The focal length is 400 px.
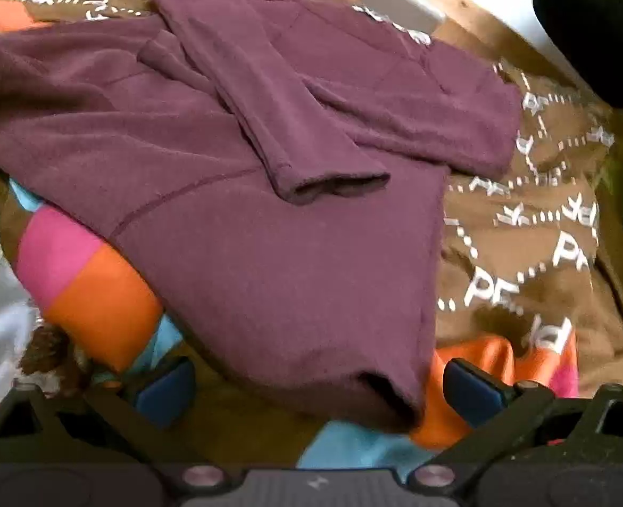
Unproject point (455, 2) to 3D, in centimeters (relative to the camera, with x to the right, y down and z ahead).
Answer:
(23.7, -42.4, 53.4)

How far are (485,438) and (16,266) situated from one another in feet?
0.577

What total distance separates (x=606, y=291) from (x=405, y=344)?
10.21 inches

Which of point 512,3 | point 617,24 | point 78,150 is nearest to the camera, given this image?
point 78,150

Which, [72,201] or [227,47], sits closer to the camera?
[72,201]

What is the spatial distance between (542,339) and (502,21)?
608mm

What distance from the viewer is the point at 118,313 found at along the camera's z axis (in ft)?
0.425

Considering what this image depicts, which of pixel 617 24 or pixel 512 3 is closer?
pixel 617 24

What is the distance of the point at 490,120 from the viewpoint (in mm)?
368

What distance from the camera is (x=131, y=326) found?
0.430 ft

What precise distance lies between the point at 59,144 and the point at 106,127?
0.031 metres

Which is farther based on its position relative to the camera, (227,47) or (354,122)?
(354,122)

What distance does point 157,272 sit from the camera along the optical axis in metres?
0.144

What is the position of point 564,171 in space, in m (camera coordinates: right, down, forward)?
(0.251, -0.084, 0.330)

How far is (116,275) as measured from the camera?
5.35 inches

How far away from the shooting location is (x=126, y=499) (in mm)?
45

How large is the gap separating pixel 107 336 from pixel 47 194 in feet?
0.242

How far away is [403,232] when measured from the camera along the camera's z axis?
24.2cm

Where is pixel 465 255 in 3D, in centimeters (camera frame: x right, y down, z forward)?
(10.1, 0.1, 24.6)

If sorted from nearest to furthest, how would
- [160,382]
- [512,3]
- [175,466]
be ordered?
[175,466] → [160,382] → [512,3]

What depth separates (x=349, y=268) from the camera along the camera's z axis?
0.668 feet

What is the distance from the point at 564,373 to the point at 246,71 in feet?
1.000

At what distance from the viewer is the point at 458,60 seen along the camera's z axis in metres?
0.453
